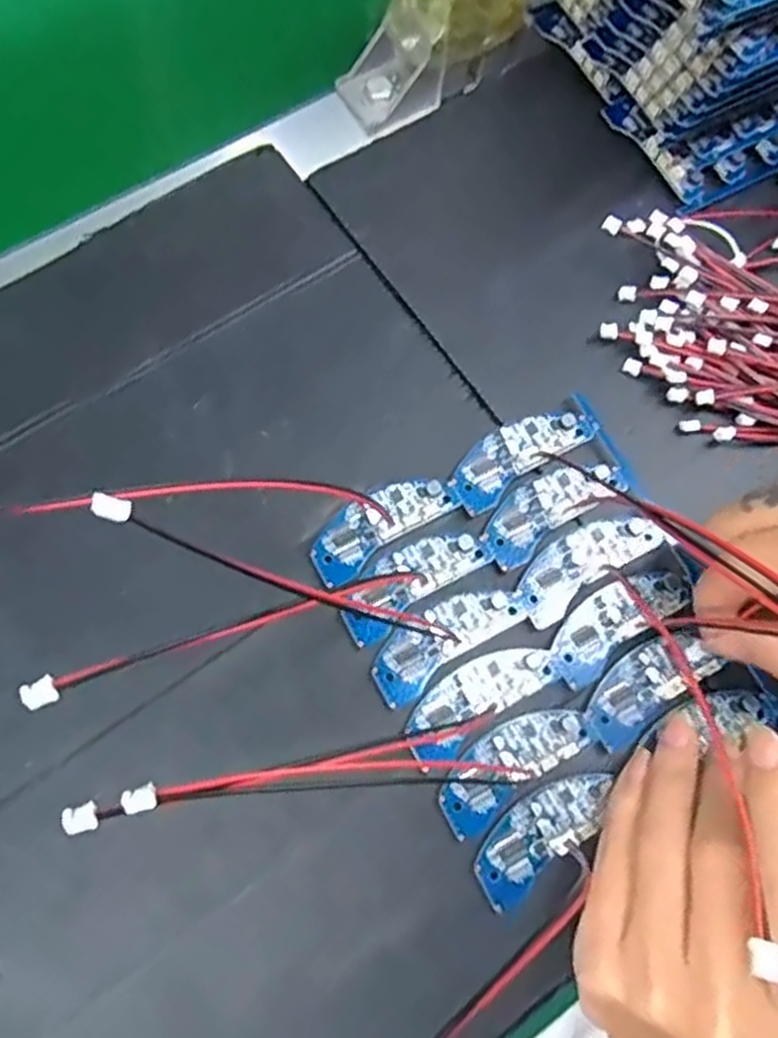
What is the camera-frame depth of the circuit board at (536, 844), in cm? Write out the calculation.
Edges: (482, 891), (611, 775)
Physical span parallel to the image plane ≈ 6.3 cm
Span in pixels = √((611 − 482)² + (891 − 775)²) = 173 px
Focal length ≈ 750 px
Depth = focal length × physical span / span in pixels = 750 × 6.3 / 173 = 27.3 cm
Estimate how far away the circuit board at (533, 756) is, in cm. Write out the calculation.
Edges: (444, 819), (575, 710)
Physical span parallel to the image plane ≈ 6.3 cm
Span in pixels = √((575 − 444)² + (819 − 710)²) = 170 px
Depth = focal length × physical span / span in pixels = 750 × 6.3 / 170 = 27.8 cm
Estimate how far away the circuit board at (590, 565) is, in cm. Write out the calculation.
Edges: (527, 616), (653, 523)
Physical span parallel to the image plane ≈ 6.3 cm
Span in pixels = √((653 − 527)² + (616 − 523)²) = 157 px
Depth = focal length × physical span / span in pixels = 750 × 6.3 / 157 = 30.1 cm
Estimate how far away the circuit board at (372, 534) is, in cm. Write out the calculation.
Edges: (318, 576), (448, 485)
Physical span parallel to the image plane ≈ 6.5 cm
Span in pixels = √((448 − 318)² + (576 − 485)²) = 159 px
Depth = focal length × physical span / span in pixels = 750 × 6.5 / 159 = 30.7 cm
